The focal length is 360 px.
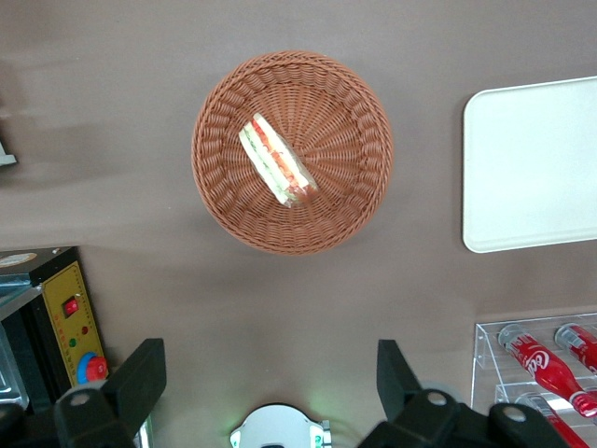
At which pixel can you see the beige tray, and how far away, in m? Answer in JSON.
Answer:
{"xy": [532, 168], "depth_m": 0.590}

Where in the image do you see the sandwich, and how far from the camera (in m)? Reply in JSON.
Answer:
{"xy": [278, 161], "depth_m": 0.484}

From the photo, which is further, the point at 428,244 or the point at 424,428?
the point at 428,244

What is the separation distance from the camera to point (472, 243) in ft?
2.046

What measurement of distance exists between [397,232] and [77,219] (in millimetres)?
545

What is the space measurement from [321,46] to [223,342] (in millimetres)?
536

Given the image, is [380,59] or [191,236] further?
[191,236]

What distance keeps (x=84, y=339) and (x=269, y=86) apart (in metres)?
0.522

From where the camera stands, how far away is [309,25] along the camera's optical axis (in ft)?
1.728

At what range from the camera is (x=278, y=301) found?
25.89 inches

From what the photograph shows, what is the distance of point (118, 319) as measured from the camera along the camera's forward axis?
26.19 inches

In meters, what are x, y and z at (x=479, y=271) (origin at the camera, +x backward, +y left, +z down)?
(-0.644, -0.320, 0.075)

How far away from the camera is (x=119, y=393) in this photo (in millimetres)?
112

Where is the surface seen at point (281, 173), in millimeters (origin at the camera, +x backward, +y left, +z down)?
(-477, 26, -73)

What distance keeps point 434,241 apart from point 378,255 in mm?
99

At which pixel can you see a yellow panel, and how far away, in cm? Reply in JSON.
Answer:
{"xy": [56, 316], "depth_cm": 55.3}

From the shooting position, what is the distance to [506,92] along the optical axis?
555mm

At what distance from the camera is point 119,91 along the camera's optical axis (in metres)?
0.551

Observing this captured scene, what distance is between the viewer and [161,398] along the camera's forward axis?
2.353ft

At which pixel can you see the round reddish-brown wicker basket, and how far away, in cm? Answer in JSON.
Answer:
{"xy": [345, 121], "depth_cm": 55.3}

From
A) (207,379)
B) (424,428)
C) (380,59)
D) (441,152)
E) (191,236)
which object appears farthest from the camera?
(207,379)
